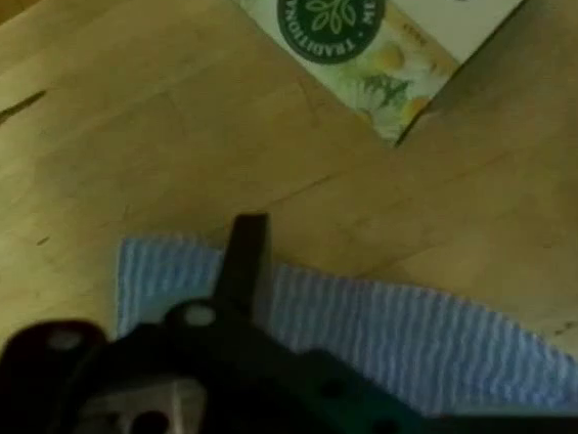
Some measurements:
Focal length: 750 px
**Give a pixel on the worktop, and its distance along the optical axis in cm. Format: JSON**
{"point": [106, 125], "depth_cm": 37}

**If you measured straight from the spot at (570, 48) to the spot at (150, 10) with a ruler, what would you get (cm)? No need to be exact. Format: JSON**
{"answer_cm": 19}

